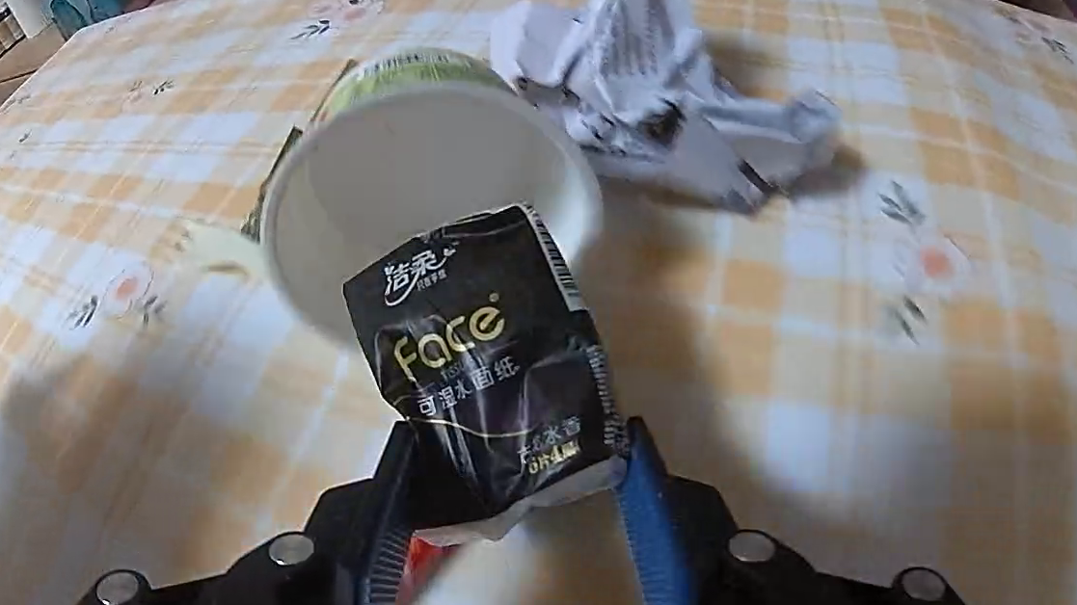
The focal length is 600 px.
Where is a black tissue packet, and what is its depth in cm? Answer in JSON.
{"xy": [478, 337], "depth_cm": 11.8}
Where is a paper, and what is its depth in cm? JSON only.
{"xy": [628, 76], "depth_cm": 18.7}
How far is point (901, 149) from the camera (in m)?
0.200
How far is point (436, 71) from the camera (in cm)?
13.7
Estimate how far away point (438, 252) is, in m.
0.127
